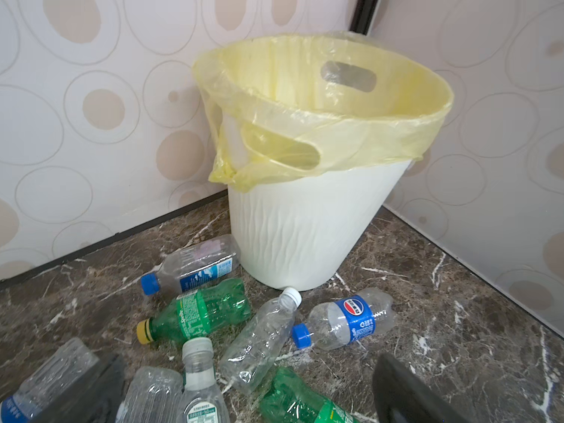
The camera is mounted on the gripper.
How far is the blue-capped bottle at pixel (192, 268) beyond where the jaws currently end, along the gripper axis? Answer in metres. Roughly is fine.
0.27 metres
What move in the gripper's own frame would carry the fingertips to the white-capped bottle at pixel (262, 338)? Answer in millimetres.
right by 21 millimetres, down by 193 millimetres, forward by 178 millimetres
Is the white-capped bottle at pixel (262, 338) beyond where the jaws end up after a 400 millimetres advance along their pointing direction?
no
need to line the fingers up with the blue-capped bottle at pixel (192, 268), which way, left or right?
left
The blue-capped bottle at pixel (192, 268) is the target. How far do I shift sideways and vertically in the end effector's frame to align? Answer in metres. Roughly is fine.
left by 0.09 metres, down by 0.15 metres
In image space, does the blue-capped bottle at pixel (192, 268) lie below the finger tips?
no
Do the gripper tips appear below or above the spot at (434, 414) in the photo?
above
